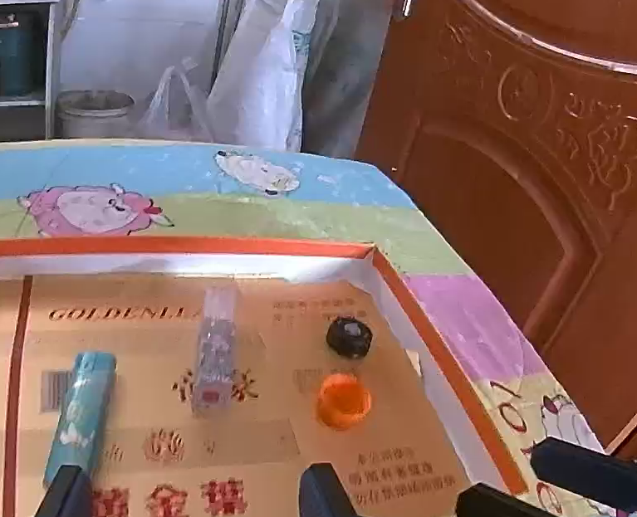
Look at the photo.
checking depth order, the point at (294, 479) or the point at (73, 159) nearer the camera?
the point at (294, 479)

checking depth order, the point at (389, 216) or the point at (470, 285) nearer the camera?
the point at (470, 285)

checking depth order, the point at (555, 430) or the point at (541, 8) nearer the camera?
the point at (555, 430)

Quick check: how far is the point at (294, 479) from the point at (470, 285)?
301 mm

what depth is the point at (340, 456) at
260 mm

